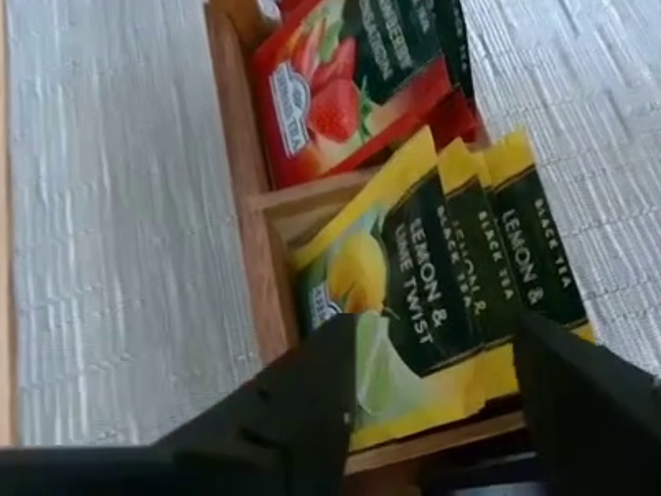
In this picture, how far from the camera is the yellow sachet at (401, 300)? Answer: About 141 millimetres.
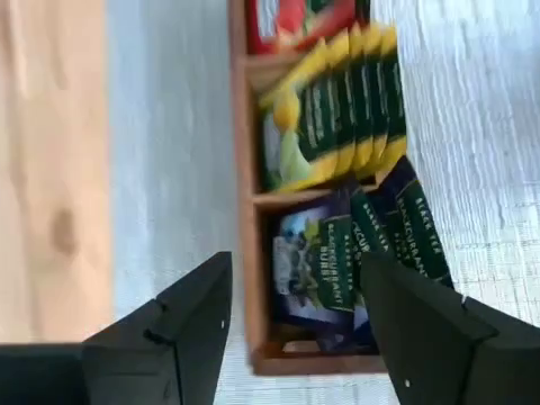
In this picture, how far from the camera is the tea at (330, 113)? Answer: About 168 millimetres.
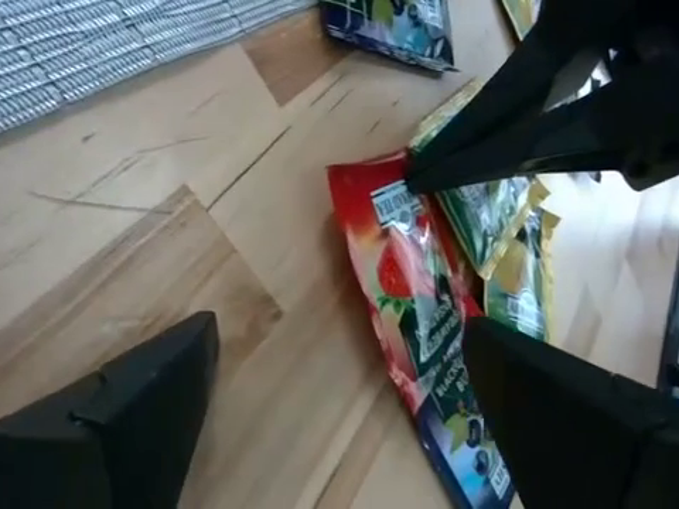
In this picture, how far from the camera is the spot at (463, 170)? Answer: About 157 millimetres.
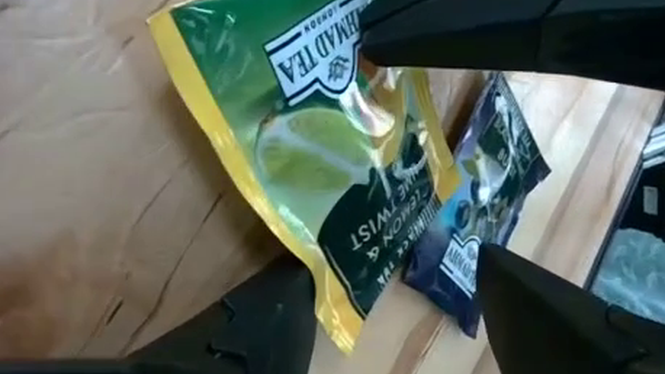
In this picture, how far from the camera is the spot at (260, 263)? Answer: About 90 millimetres.
